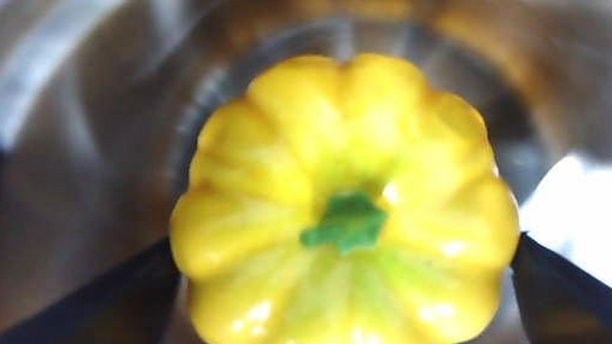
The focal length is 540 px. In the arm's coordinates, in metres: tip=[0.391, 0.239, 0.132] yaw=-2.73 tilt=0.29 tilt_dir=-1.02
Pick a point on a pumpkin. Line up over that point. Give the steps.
Pumpkin: at (344, 223)
Spot straight below the gripper: (349, 253)
Gap right in the image ≈ -0.001 m
Gap up in the image ≈ 0.013 m
Image right, in the arm's axes = (cos(yaw), sin(yaw)) = (cos(-2.73), sin(-2.73)) = (-0.916, -0.400)
Image up, in the arm's axes = (-sin(yaw), cos(yaw)) = (0.400, -0.916)
Move = gap right * image right + gap up * image up = -0.001 * (-0.916, -0.400) + 0.013 * (0.400, -0.916) = (0.006, -0.012) m
Target = tip + move = (0.391, 0.239) + (0.006, -0.012) = (0.397, 0.227) m
Length of the move = sqrt(0.006^2 + (-0.012)^2) = 0.013 m
Already lined up (within 0.02 m)? 0.013 < 0.02, so yes
